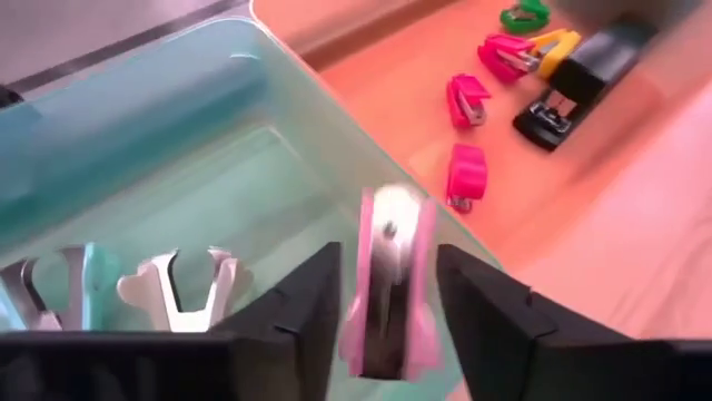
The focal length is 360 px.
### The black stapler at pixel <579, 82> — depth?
Somewhere near 0.208 m.

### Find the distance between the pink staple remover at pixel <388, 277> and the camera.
Its depth is about 0.097 m.

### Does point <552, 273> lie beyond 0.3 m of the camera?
no

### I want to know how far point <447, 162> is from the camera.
0.228 m.

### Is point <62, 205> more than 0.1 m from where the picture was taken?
yes

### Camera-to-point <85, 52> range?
I'd say 0.256 m.

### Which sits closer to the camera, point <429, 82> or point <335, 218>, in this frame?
Point <335, 218>, by the look of it.

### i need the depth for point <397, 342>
0.095 m.

